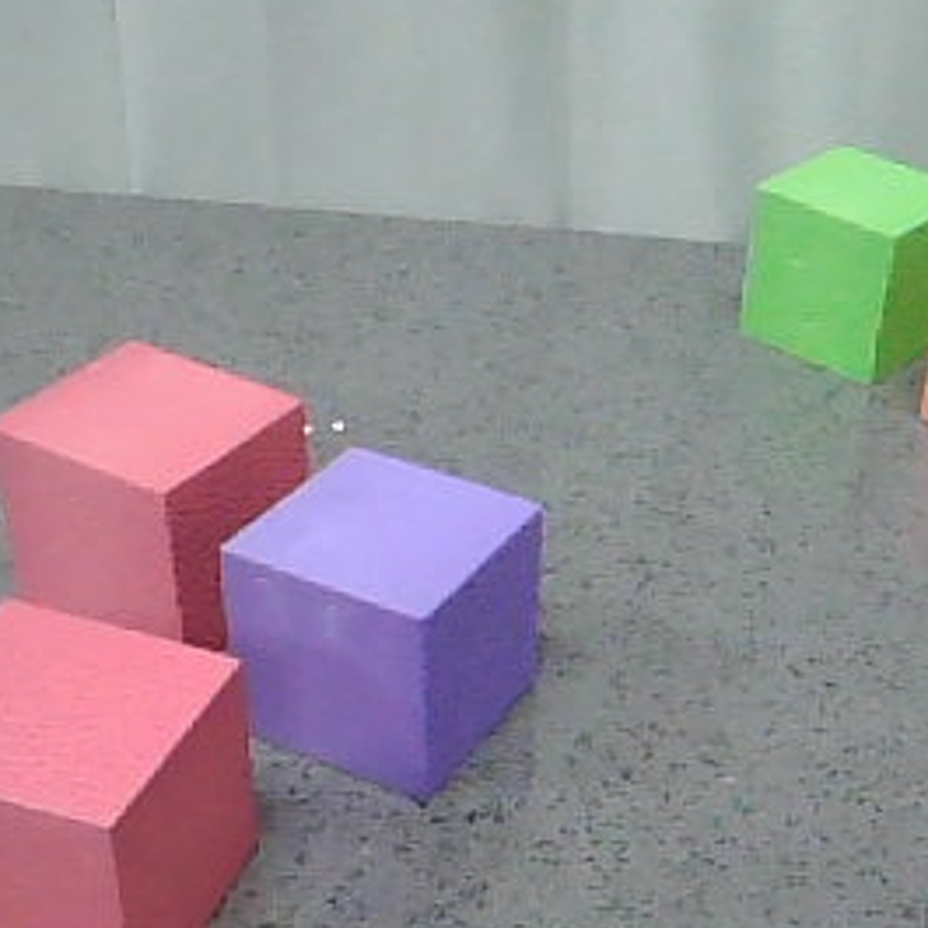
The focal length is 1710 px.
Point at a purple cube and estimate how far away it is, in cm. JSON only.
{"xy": [383, 593], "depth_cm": 41.7}
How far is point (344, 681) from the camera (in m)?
0.434
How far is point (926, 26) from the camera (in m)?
0.688
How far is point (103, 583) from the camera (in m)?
0.474
